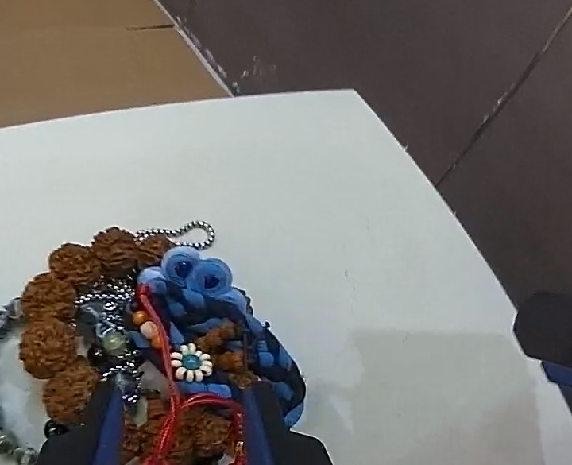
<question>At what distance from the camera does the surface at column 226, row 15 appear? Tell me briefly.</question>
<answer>It's roughly 98.0 cm from the lens.</answer>
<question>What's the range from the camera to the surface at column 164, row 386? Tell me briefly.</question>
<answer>The surface at column 164, row 386 sits about 15.5 cm away.</answer>
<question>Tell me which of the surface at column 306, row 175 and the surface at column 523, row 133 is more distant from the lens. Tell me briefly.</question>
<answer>Probably the surface at column 523, row 133.</answer>
